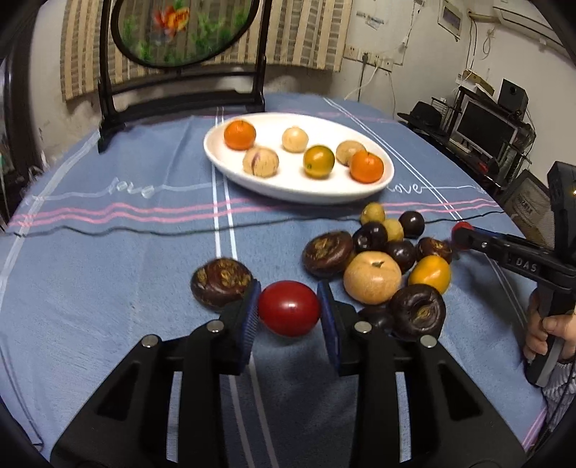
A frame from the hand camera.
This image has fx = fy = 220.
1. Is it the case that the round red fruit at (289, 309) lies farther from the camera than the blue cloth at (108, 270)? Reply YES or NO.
NO
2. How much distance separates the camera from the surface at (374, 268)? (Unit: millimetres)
The camera is 147 millimetres from the surface at (374, 268).
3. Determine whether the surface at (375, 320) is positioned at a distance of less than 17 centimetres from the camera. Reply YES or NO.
YES
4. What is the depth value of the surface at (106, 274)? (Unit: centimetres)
Maybe 13.7 centimetres.
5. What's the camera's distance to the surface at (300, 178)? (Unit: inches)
Around 10.3 inches.
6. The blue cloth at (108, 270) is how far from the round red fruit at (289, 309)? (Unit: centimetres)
Approximately 15.8 centimetres.
